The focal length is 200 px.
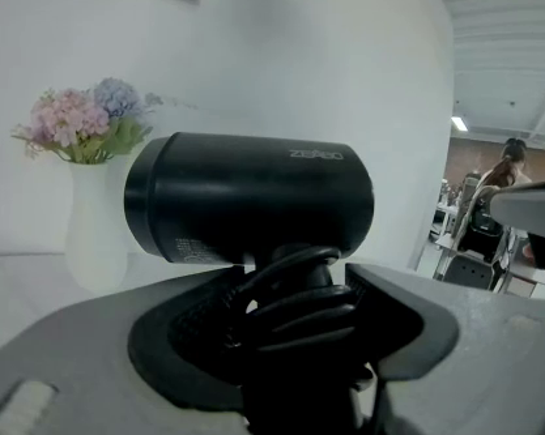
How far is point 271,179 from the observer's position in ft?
0.330

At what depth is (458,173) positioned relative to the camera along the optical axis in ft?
15.396

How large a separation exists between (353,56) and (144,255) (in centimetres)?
81.5

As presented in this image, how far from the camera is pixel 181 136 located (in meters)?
0.105

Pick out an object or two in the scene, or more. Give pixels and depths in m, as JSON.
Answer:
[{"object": "hair dryer", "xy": [250, 199], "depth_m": 0.101}]

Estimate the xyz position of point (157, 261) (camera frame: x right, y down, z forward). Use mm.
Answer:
(-237, 98, 396)

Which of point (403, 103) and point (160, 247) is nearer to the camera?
point (160, 247)

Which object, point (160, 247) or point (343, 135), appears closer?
point (160, 247)

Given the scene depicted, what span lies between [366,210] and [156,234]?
0.118 metres

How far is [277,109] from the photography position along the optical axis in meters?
0.431

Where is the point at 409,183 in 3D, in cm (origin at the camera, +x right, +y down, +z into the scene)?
(80.4, -17.0, 97.9)

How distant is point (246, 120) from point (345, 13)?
0.522 meters

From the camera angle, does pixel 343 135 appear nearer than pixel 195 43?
No

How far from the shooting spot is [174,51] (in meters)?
0.282

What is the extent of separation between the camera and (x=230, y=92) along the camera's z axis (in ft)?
1.200

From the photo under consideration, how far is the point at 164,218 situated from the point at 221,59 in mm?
400

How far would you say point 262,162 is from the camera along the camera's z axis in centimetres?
10.1

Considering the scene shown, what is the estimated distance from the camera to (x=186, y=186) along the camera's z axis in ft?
0.321
